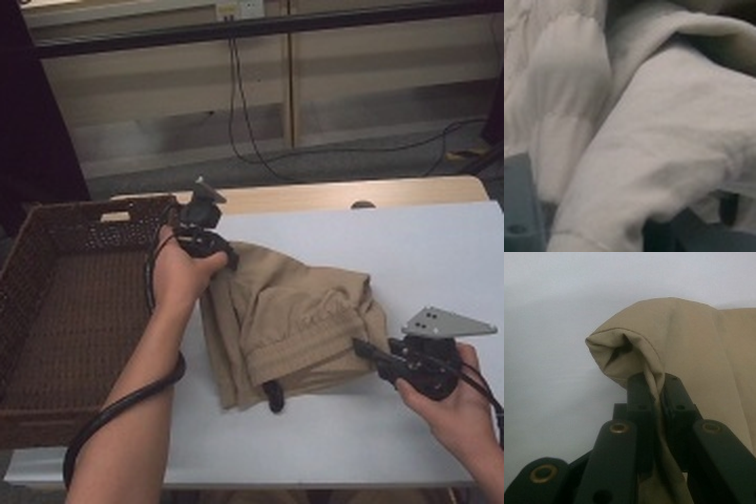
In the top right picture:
Measured point to point, the beige garment at (626,156) and the spot at pixel (563,120) are 0.022 metres apart.
The spot at pixel (595,111) lies at a distance from the spot at pixel (642,8) of about 0.030 metres.
In this image, the depth of the spot at pixel (606,163) is roughly 0.081 metres.
The camera sees the beige garment at (626,156) at a depth of 0.081 metres.
The distance from the spot at pixel (644,196) to the spot at pixel (653,140) is 0.011 metres.
The picture puts the spot at pixel (563,120) at a depth of 0.098 metres.
